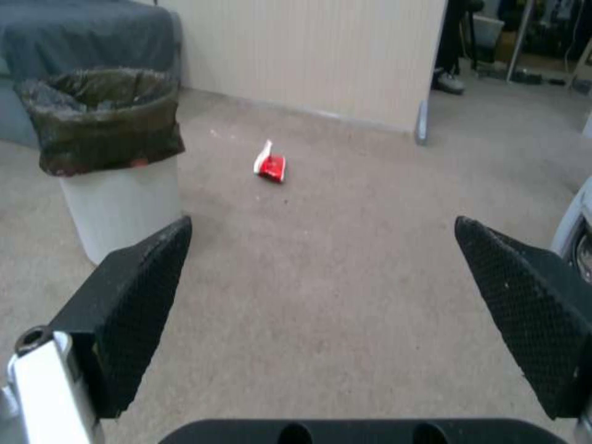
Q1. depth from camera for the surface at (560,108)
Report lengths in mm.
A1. 1978

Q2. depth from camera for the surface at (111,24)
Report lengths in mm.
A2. 1073

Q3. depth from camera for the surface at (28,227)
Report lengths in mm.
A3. 668

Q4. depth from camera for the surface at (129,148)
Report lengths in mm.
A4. 504

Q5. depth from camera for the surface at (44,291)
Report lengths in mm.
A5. 533

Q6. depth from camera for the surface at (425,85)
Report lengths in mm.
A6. 1308

